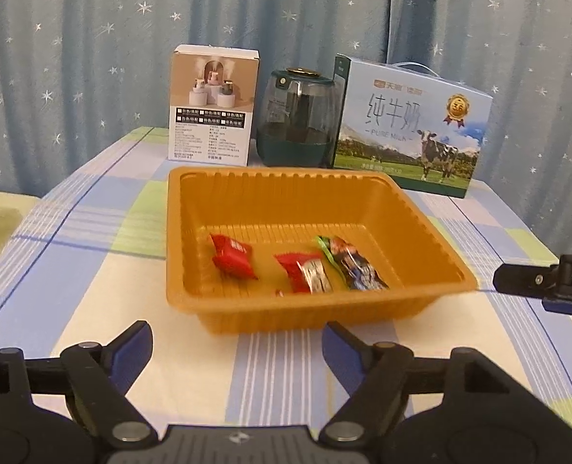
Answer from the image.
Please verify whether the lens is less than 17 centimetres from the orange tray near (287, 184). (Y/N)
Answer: N
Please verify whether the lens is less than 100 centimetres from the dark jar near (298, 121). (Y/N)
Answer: Y
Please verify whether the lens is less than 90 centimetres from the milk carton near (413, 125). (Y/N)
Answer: Y
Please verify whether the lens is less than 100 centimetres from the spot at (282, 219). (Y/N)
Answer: Y
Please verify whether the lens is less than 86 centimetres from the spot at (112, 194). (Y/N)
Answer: Y
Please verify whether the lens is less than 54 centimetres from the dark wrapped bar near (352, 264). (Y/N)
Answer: Y
